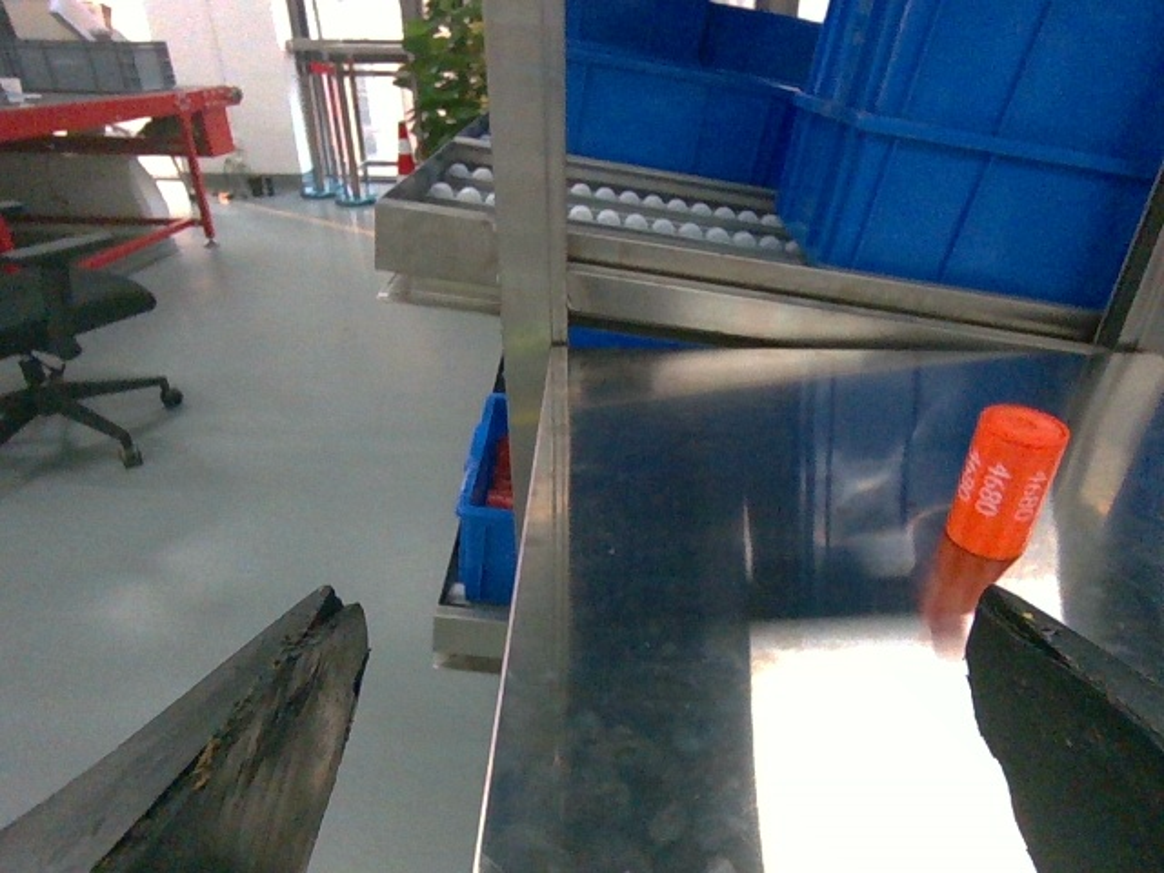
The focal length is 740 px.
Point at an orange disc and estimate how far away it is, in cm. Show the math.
Position in the image: (1021, 441)
Endpoints: (981, 556), (1030, 409)
Span in pixels = √((1030 − 981)² + (556 − 409)²) = 155 px
True span ≈ 9.4 cm
Distance = focal length × true span / span in pixels = 740 × 9.4 / 155 = 44.9 cm
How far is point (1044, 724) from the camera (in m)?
0.084
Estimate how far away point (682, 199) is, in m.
1.156
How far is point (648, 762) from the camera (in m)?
0.318
